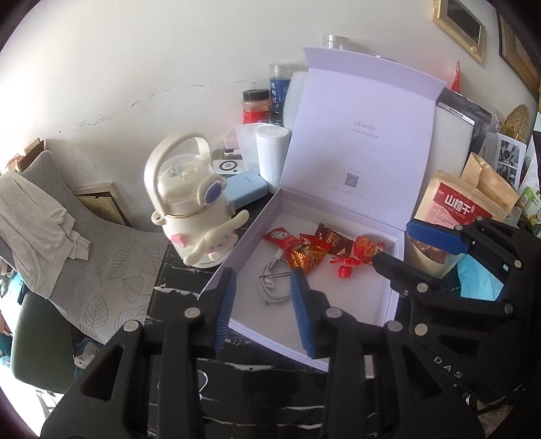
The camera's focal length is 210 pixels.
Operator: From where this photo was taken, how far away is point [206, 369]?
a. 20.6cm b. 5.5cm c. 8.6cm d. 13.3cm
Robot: a
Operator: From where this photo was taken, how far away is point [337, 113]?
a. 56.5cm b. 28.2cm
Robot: b
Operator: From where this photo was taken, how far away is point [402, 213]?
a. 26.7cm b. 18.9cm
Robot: a
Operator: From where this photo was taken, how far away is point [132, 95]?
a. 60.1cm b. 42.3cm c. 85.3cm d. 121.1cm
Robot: b
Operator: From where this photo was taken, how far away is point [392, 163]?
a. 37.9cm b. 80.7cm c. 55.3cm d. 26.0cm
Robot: d
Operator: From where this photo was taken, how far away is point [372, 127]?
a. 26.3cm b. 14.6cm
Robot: a
